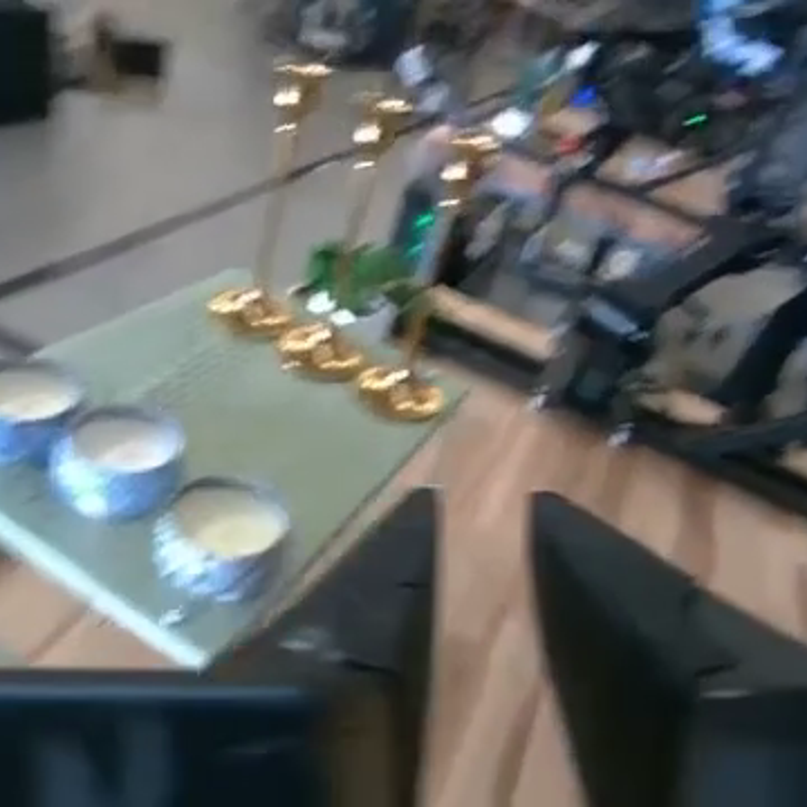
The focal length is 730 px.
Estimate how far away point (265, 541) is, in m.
0.344
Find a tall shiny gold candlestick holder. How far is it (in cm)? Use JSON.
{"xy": [400, 393], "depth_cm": 52.2}
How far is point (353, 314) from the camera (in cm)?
79.4
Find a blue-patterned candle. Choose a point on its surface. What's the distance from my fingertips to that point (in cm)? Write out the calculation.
Where the fingertips would meet: at (484, 537), depth: about 11.0 cm
Blue-patterned candle: at (115, 462), depth: about 35.6 cm
Forward = object depth - fingertip depth = 35.6 - 11.0 = 24.6 cm
Right of the fingertips: about -15.8 cm
Down from the fingertips: about 0.7 cm
Distance = sqrt(forward^2 + right^2 + down^2) = sqrt(24.6^2 + (-15.8)^2 + 0.7^2) = 29.2 cm
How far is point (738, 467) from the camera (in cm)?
87.3
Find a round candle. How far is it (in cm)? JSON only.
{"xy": [21, 393], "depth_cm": 38.1}
